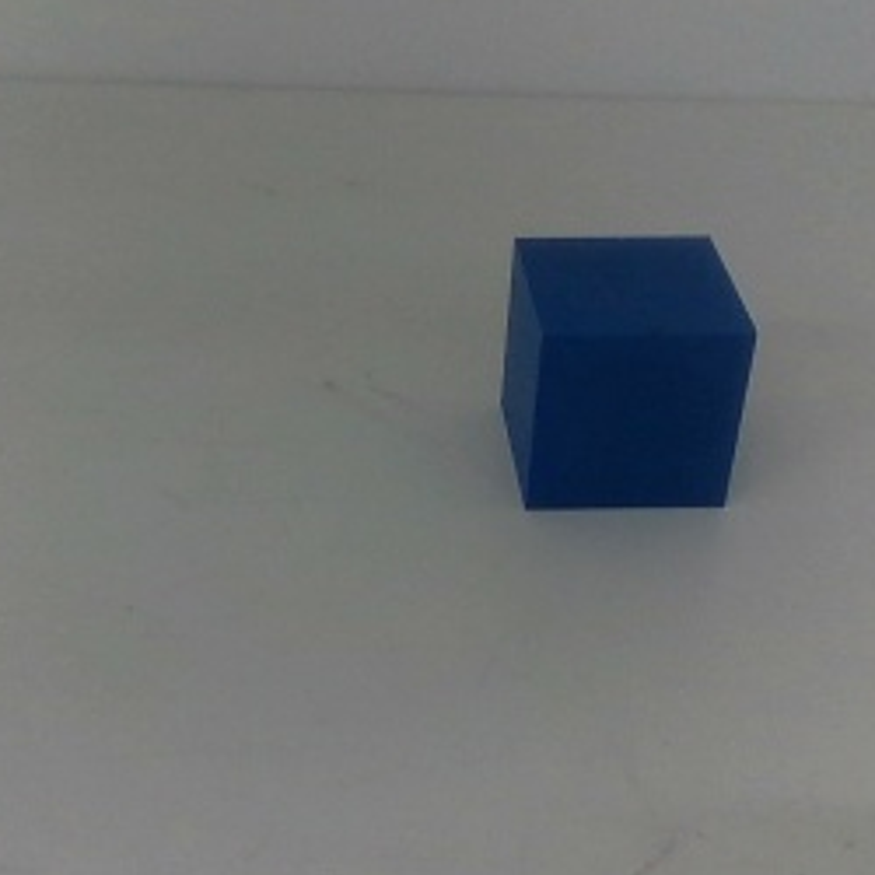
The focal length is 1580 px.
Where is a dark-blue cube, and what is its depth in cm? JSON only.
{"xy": [628, 369], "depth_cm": 37.5}
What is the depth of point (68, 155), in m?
0.57
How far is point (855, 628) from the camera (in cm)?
36.3
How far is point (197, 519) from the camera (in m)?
0.39
